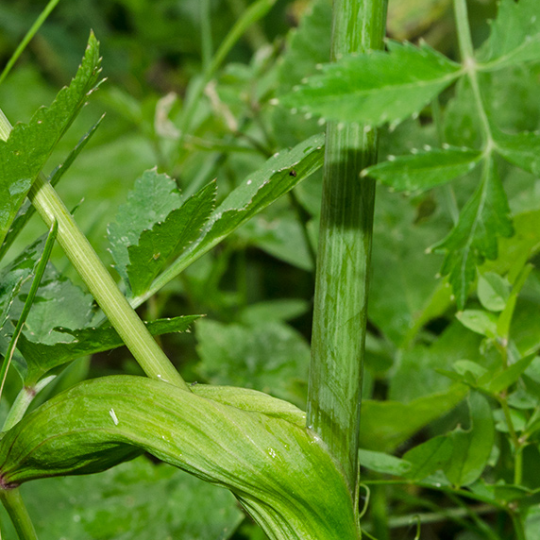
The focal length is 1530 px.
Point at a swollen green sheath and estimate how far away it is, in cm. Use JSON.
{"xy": [201, 449], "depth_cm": 29.6}
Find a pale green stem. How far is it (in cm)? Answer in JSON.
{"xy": [466, 39], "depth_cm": 28.9}
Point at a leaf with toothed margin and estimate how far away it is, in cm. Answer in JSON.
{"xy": [18, 170], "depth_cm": 30.0}
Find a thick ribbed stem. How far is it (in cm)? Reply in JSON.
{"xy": [349, 184], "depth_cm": 30.9}
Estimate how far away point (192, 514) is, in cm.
42.9
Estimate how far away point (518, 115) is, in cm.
48.0
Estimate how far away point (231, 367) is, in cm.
47.1
